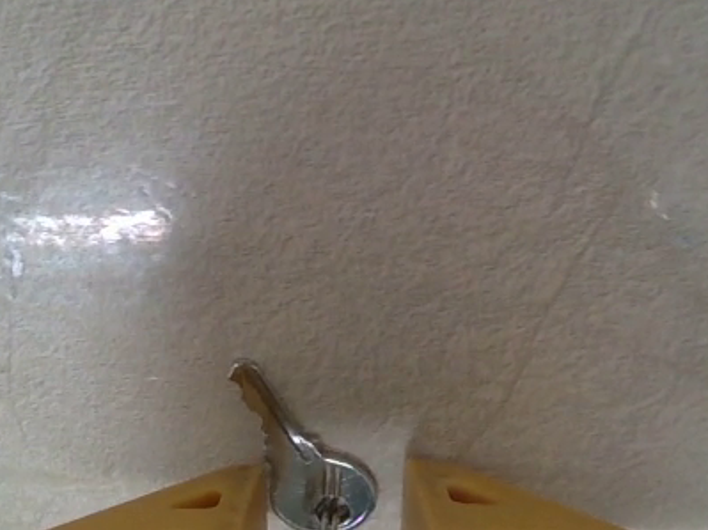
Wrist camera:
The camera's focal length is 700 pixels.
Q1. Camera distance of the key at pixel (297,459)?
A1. 3.5 inches

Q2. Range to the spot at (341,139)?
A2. 2.6 inches

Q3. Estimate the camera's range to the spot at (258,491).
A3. 3.3 inches

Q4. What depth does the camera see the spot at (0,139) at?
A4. 2.7 inches

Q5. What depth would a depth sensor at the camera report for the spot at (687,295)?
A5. 2.8 inches

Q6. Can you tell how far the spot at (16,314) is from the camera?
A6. 3.2 inches

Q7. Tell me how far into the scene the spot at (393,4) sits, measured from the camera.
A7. 2.3 inches

